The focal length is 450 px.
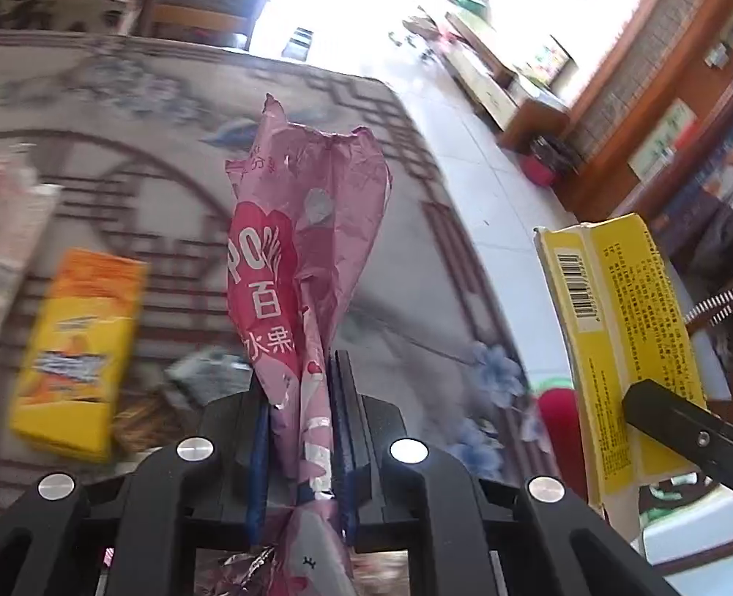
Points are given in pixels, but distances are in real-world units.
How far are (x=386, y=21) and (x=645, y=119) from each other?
230.0cm

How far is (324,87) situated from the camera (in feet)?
1.881

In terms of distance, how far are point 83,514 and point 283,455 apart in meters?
0.043

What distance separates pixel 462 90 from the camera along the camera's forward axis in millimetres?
2870

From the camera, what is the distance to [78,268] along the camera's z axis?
0.246 metres

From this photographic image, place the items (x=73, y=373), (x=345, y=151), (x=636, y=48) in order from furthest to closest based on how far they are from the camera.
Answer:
(x=636, y=48), (x=73, y=373), (x=345, y=151)

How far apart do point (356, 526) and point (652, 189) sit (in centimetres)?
230.4

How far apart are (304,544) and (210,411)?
35mm

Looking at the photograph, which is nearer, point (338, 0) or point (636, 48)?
point (636, 48)

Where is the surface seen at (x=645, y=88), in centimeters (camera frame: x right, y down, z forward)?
(150.0, -101.8, 182.8)

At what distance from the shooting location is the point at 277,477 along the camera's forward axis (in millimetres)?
89

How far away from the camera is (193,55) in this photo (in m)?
0.505

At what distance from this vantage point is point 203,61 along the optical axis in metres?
0.502

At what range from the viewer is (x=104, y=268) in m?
0.255

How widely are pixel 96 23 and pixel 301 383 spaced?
0.756 m

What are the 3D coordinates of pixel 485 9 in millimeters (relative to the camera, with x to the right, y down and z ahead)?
(1061, -2304, 3053)

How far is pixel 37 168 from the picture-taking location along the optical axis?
0.309 metres

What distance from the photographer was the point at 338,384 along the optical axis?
105mm

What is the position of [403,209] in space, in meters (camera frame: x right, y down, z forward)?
(0.041, -0.094, 0.480)

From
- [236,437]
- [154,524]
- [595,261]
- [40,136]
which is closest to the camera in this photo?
[154,524]

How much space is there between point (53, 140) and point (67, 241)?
13.2 cm

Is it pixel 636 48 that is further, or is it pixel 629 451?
pixel 636 48
